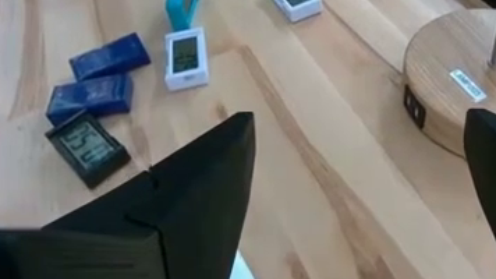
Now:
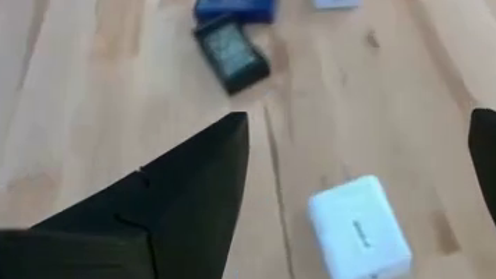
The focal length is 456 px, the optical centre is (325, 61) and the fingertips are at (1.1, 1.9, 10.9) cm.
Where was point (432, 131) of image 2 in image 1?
[280, 182]
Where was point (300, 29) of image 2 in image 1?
[155, 113]
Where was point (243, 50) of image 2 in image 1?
[100, 143]
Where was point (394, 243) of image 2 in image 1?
out of view
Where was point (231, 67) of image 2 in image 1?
[89, 161]
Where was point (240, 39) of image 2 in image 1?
[96, 133]
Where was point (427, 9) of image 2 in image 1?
[268, 75]
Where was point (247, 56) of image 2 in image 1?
[105, 148]
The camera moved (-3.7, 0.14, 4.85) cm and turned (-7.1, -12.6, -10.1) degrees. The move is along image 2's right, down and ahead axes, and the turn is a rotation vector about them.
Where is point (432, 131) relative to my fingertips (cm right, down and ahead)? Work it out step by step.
Match in image 1: (280, 182)
Lens distortion: small
With the camera's turn undone = (280, 182) rotated by (7.1, 12.6, 10.1) degrees = (365, 122)
Disparity in x = 365 - 432 = -67 px
Pixels from centre = 365 - 325 = 40 px
Depth = (focal length · move right - pixels from centre · move ahead) / disparity = (456 · (-3.7) - 40 · 4.85) / (-67) = (-1687.2 - 194) / (-67) = -1881.2 / (-67) = 28.1 cm
Right of the camera = (x - centre x) · depth / focal length = (432 - 325) · 28.1 / 456 = 6.6 cm
Down from the camera = (y - centre y) · depth / focal length = (131 - 61) · 28.1 / 456 = 4.3 cm
From the fingertips = (right, down, depth) - fingertips = (6.6, 4.3, 28.1) - (1.1, 1.9, 10.9) = (5.5, 2.4, 17.2) cm
Would the fingertips close on that exact spot? no
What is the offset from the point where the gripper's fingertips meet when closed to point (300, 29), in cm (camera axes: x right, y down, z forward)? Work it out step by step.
Match in image 1: (155, 113)
Lens distortion: small
With the camera's turn undone = (155, 113) rotated by (7.1, 12.6, 10.1) degrees = (261, 35)
Disparity in x = 261 - 300 = -39 px
Pixels from centre = 261 - 325 = -64 px
Depth = (focal length · move right - pixels from centre · move ahead) / disparity = (456 · (-3.7) - (-64) · 4.85) / (-39) = (-1687.2 - (-310.4)) / (-39) = -1376.8 / (-39) = 35.3 cm
Right of the camera = (x - centre x) · depth / focal length = (300 - 325) · 35.3 / 456 = -1.9 cm
Down from the camera = (y - centre y) · depth / focal length = (29 - 61) · 35.3 / 456 = -2.5 cm
From the fingertips = (right, down, depth) - fingertips = (-1.9, -2.5, 35.3) - (1.1, 1.9, 10.9) = (-3.0, -4.4, 24.4) cm
Would the fingertips close on that exact spot? no
